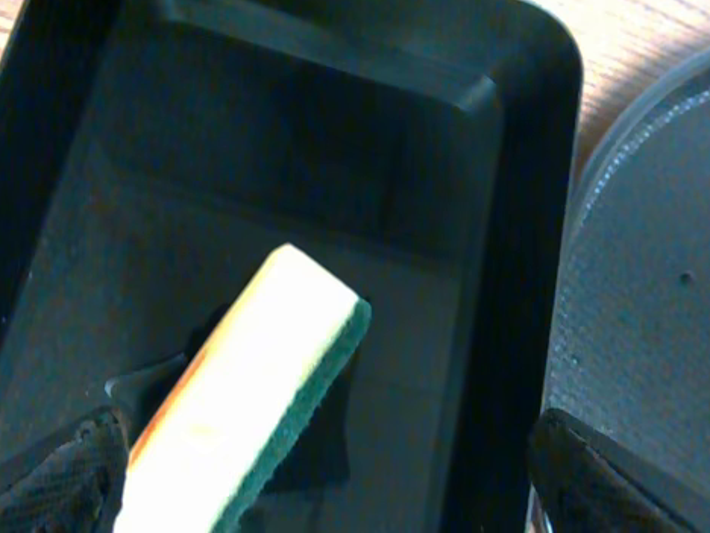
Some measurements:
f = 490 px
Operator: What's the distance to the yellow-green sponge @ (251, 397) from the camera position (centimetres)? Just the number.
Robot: 13.1
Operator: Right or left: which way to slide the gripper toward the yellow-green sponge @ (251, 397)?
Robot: left
